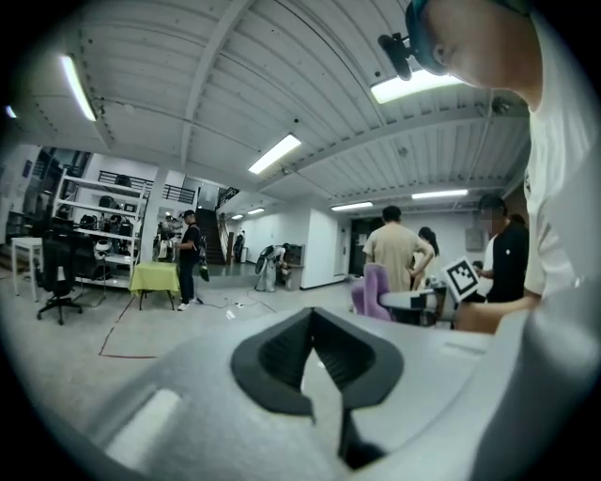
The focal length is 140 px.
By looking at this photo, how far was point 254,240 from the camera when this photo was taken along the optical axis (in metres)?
6.28

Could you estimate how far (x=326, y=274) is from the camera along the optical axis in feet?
15.79

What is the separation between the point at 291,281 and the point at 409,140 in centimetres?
410.8

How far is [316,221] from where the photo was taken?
14.695 ft

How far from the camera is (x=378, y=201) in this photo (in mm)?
4304

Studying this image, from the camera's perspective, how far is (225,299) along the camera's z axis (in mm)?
2633

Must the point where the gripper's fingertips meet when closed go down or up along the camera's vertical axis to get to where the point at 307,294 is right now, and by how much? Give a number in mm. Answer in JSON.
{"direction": "down", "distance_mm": 1437}

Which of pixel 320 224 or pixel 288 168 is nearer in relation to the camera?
pixel 288 168

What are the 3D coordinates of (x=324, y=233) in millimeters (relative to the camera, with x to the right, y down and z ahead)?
(515, -180, 4747)

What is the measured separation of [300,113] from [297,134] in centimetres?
44.2

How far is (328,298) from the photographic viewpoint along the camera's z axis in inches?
135.76

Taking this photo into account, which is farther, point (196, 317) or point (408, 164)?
point (408, 164)

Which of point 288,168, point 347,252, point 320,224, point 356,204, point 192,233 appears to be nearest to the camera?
point 192,233

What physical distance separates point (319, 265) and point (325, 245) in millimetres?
706

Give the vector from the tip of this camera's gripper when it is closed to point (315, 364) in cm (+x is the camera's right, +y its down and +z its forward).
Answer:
(6.3, 126.4, 109.5)

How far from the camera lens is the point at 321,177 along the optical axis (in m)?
3.38

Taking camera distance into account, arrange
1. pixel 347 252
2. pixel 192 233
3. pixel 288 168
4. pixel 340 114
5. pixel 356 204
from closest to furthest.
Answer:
pixel 340 114, pixel 192 233, pixel 288 168, pixel 356 204, pixel 347 252

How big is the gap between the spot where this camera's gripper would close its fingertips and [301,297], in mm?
3573

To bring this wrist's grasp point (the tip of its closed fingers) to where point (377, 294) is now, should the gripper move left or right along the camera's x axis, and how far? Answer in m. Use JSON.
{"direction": "right", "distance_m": 0.128}

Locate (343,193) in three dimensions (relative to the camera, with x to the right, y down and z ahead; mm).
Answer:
(1041, -1403, 4171)

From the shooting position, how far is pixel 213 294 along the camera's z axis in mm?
2731

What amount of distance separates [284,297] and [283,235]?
2.35 meters

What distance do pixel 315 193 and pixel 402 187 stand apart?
249.6 centimetres

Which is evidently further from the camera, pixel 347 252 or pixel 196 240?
pixel 347 252

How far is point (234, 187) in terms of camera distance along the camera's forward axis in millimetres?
3614

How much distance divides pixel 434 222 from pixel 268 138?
549.5 cm

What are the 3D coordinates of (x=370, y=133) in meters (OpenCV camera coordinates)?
(0.913, -1.569, 1.741)
